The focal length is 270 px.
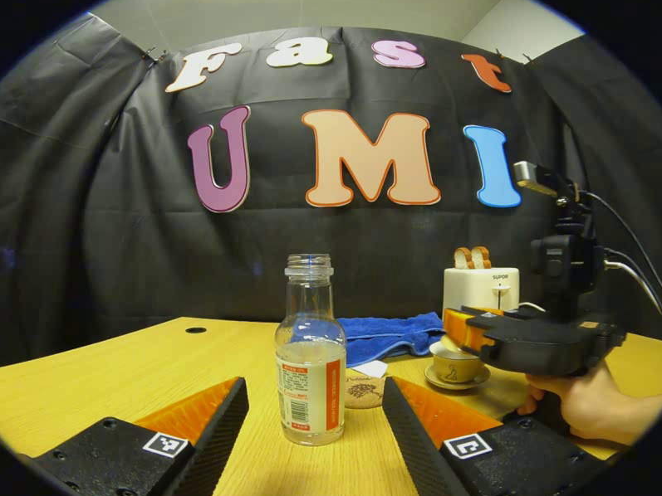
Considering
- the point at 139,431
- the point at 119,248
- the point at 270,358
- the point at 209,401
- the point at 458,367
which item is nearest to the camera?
the point at 139,431

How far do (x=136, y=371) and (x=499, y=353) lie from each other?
509 mm

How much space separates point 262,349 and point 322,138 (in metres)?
0.61

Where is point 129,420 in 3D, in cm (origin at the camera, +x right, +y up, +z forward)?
(-23.4, -22.3, 17.5)

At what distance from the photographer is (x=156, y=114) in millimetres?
695

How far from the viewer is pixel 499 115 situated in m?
0.67

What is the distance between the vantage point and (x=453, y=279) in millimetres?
564

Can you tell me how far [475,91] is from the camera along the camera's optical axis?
0.68 m

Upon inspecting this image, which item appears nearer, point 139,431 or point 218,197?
point 139,431

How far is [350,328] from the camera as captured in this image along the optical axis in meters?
0.54

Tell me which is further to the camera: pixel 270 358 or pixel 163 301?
pixel 163 301

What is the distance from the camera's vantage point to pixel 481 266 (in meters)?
0.52

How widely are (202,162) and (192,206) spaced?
153 millimetres

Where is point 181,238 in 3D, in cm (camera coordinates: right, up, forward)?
(-44.5, 4.0, 70.5)

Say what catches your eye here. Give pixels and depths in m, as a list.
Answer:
- wooden table (119, 378): 0.272 m
- teacup (458, 368): 0.272 m
- round coaster (364, 393): 0.298 m

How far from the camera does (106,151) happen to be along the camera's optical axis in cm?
64.0

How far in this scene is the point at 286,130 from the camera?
26.71 inches

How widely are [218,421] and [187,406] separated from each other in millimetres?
22
